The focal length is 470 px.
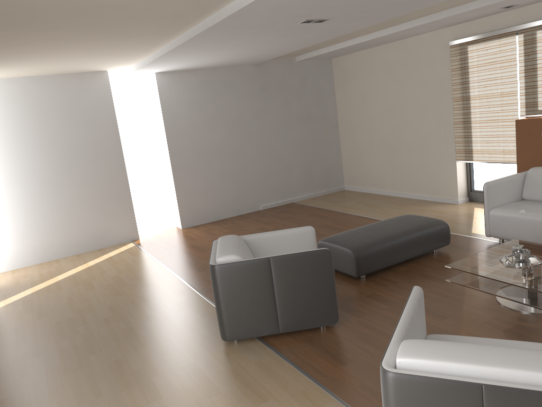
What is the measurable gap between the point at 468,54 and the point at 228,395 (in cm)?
546

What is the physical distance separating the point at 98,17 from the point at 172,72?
3735mm

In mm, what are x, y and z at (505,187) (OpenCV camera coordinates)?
(2554, -176, 5118)

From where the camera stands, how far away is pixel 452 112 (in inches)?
264

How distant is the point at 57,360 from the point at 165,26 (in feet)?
9.99

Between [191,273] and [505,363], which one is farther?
[191,273]

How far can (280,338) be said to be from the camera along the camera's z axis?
3579 millimetres

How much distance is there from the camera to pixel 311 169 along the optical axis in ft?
29.1

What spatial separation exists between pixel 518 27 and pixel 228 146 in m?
4.52

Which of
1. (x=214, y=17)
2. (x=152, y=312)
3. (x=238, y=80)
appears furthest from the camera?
(x=238, y=80)

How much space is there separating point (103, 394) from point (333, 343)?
5.31ft

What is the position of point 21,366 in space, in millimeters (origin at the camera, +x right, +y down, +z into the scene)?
(-1953, 1280, 3681)

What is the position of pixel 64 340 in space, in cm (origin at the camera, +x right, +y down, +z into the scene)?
(-179, 118, 406)

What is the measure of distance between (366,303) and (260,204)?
181 inches

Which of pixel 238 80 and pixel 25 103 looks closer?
pixel 25 103

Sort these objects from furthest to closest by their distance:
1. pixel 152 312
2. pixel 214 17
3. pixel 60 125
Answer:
pixel 60 125, pixel 152 312, pixel 214 17

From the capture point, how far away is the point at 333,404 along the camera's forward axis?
2715mm

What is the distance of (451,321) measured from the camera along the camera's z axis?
3.49 m

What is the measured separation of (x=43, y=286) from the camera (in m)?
5.66

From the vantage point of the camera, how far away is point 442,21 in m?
5.90

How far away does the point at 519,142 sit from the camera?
19.1 ft

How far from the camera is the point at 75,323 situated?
4400 mm

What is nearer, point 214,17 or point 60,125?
point 214,17
